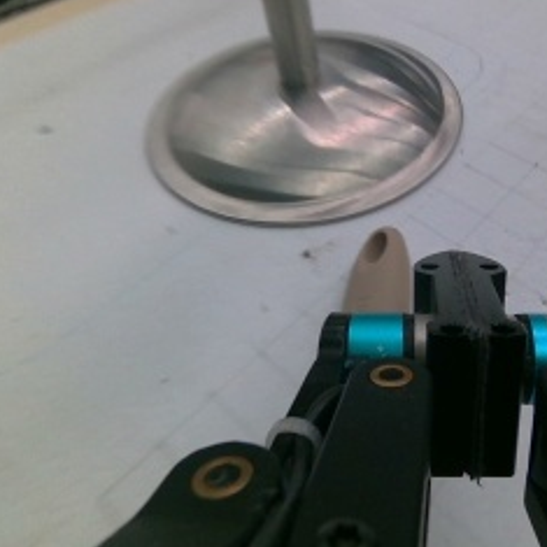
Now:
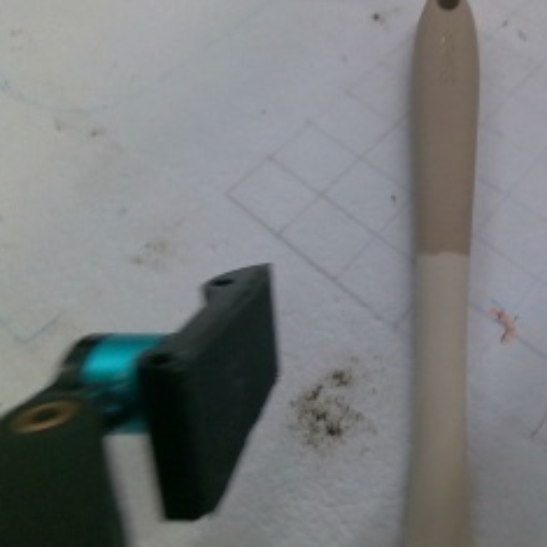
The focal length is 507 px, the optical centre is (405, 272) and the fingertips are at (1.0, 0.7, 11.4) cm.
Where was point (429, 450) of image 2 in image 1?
out of view
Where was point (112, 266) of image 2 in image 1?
out of view
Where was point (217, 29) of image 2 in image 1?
[137, 271]
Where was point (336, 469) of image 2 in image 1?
out of view
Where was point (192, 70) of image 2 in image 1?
[99, 325]
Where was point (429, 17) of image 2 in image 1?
[361, 262]
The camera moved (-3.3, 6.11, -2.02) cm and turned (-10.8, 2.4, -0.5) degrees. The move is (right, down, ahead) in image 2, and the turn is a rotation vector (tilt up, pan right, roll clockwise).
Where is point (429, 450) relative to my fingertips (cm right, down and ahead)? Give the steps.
Match in image 1: out of view, so can't triangulate
Depth by eye ≈ 13.0 cm
Right of the camera = (x − centre x) × depth / focal length = (429 − 405) × 13.0 / 507 = 0.6 cm
Down from the camera = (y − centre y) × depth / focal length = (450 − 272) × 13.0 / 507 = 4.6 cm
Offset = (right, down, depth) − fingertips = (0.6, 4.6, 13.0) − (1.0, 0.7, 11.4) = (-0.4, 3.9, 1.6) cm
If I closed now, would that point be between the fingertips? no
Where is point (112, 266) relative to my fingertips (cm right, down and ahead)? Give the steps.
Match in image 1: out of view, so can't triangulate
Depth by eye ≈ 15.2 cm
Right of the camera = (x − centre x) × depth / focal length = (112 − 405) × 15.2 / 507 = -8.8 cm
Down from the camera = (y − centre y) × depth / focal length = (266 − 272) × 15.2 / 507 = -0.2 cm
Offset = (right, down, depth) − fingertips = (-8.8, -0.2, 15.2) − (1.0, 0.7, 11.4) = (-9.8, -0.9, 3.8) cm
If I closed now, would that point be between the fingertips? no
